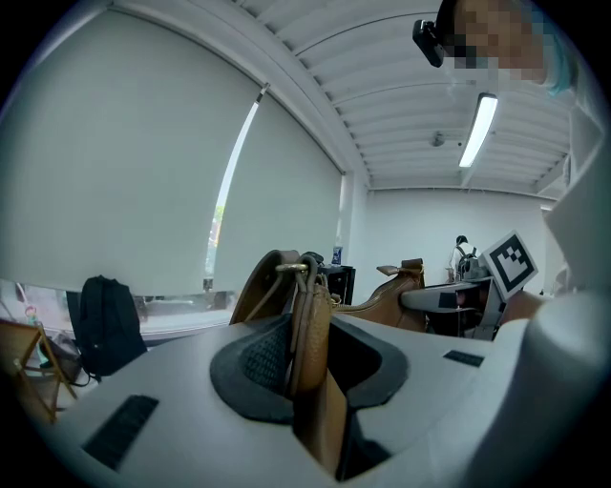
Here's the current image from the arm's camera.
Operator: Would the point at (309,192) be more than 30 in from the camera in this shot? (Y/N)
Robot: Y
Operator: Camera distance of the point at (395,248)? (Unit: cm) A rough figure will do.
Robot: 252 cm
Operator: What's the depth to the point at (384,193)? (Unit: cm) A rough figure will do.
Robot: 276 cm
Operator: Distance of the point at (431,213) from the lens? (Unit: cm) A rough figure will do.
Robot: 223 cm
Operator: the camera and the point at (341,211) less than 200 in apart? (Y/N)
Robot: Y
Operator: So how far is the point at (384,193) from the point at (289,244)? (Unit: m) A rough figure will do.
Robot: 2.54 m
